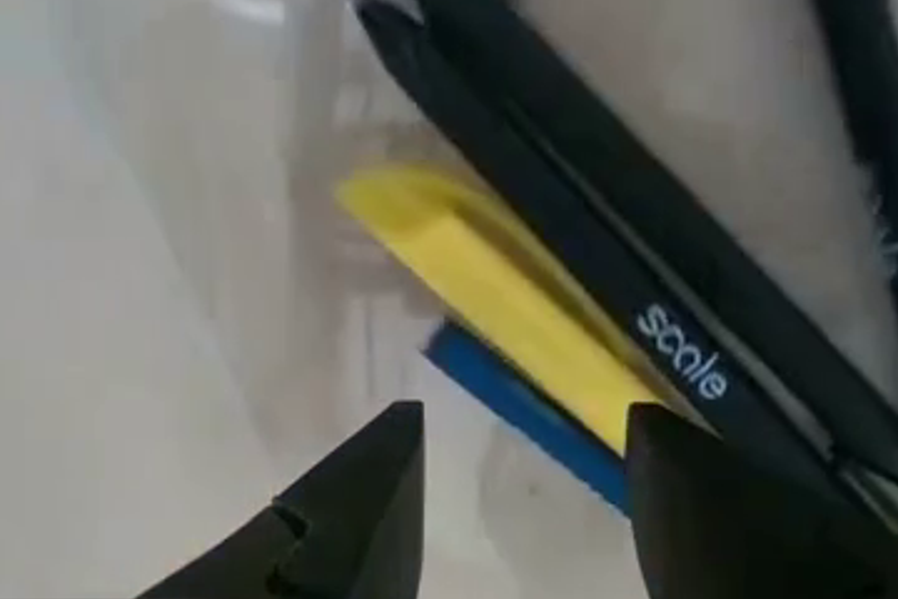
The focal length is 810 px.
What's the lateral misalignment of the flat yellow pencil located at <477, 278> relative to the jaws?
Answer: 0.7cm left
What's the tool-frame vertical offset between the gripper's line and the flat yellow pencil located at <477, 278>?
Answer: 1.4cm up
How close are the fingertips to the blue stick located at <525, 420>, distance-wise?
Options: 2.7cm | 5.3cm | 3.8cm
Answer: 2.7cm
distance from camera to the flat yellow pencil located at <477, 278>?
Options: 25.6cm | 12.5cm | 6.1cm
Answer: 12.5cm
